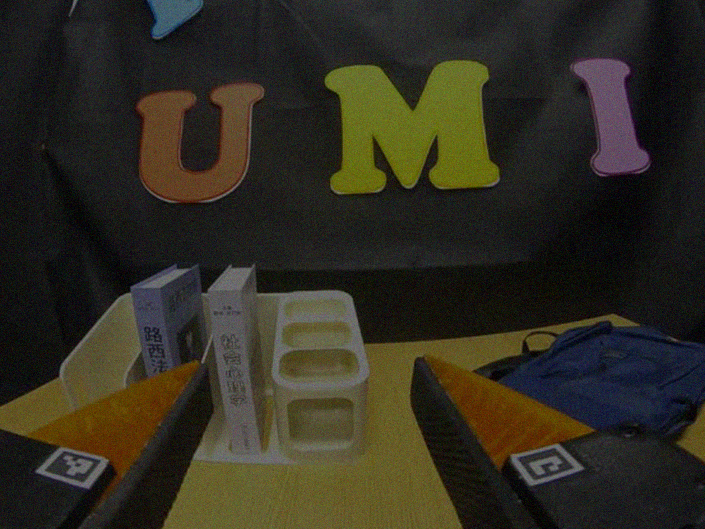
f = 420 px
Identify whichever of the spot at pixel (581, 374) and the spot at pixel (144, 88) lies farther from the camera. The spot at pixel (144, 88)
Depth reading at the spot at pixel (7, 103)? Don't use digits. Sixty-two centimetres
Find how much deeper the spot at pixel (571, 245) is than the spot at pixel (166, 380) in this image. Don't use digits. Sixty-four centimetres
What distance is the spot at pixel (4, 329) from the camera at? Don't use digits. Sixty-nine centimetres
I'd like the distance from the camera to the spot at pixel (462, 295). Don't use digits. Eighty-one centimetres
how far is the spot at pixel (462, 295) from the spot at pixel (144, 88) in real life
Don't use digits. Eighty-eight centimetres
